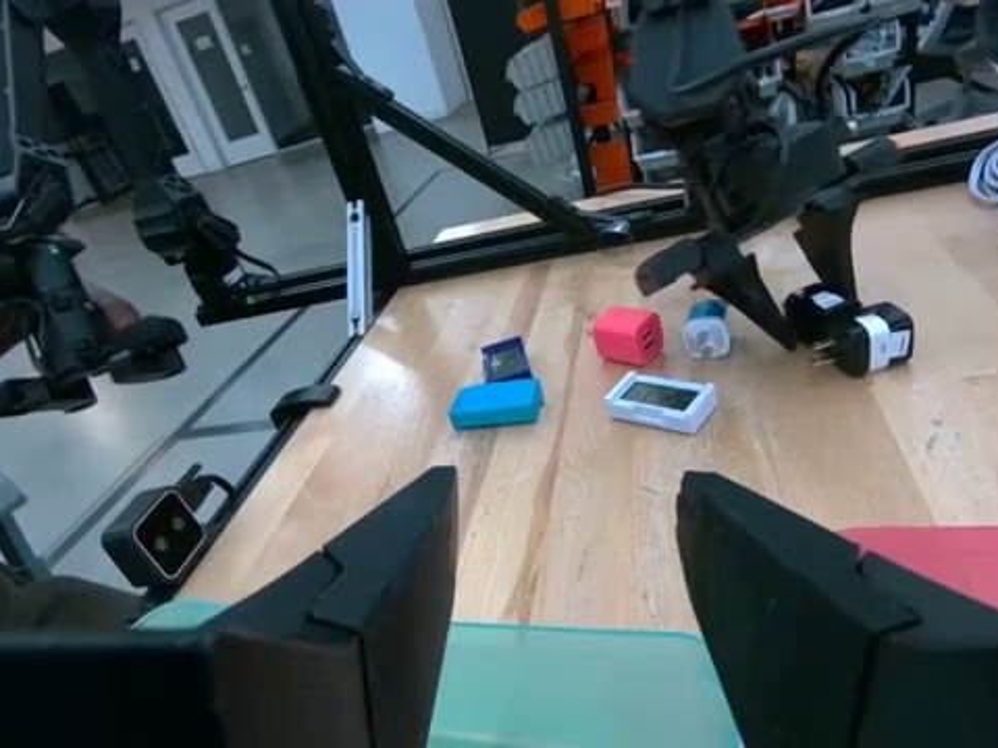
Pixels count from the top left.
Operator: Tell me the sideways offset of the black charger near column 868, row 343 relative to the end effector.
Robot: Right by 20 cm.
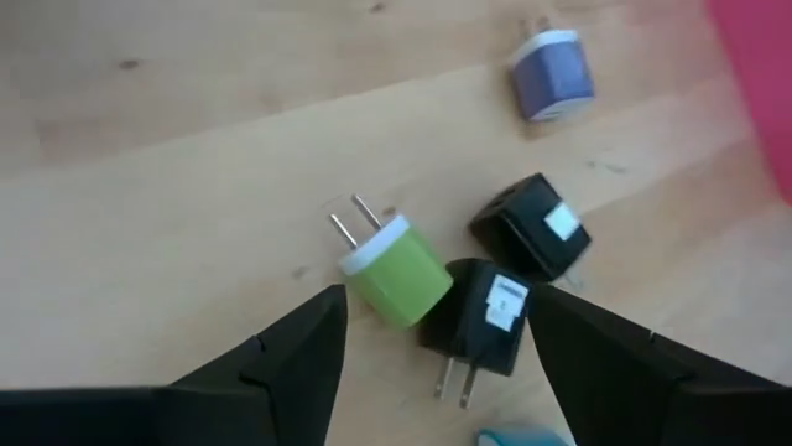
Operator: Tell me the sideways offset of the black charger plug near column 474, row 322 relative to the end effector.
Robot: Right by 2 cm.
